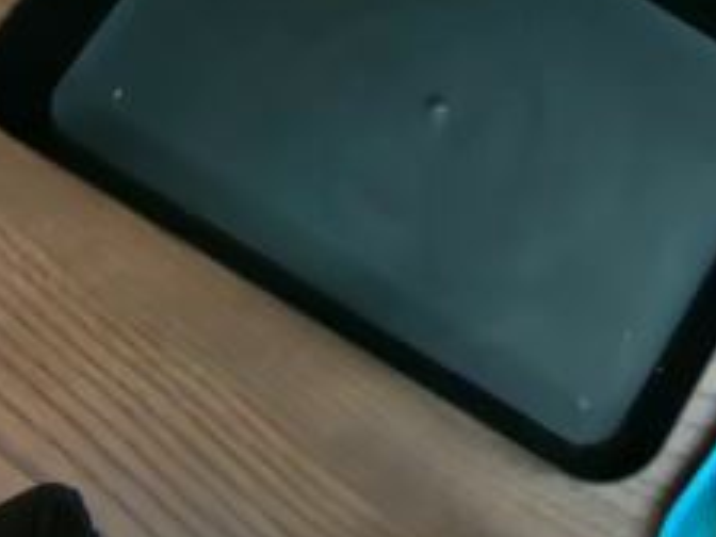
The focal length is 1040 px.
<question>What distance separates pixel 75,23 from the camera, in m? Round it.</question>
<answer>0.41</answer>
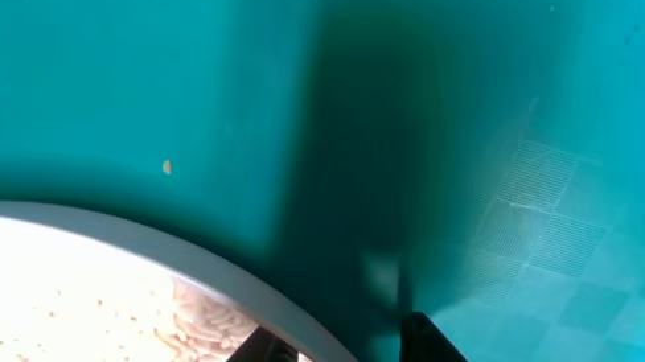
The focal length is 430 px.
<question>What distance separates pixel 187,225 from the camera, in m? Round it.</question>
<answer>0.09</answer>
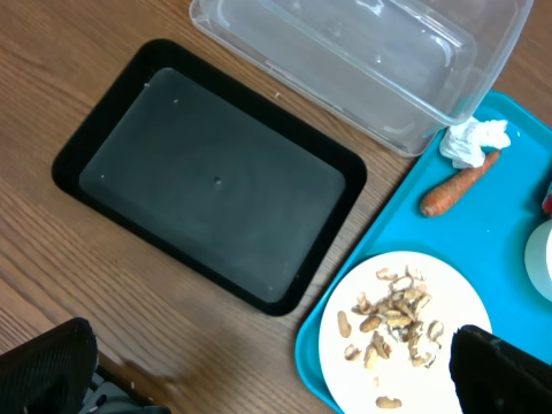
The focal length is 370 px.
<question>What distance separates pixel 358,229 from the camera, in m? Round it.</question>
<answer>0.41</answer>
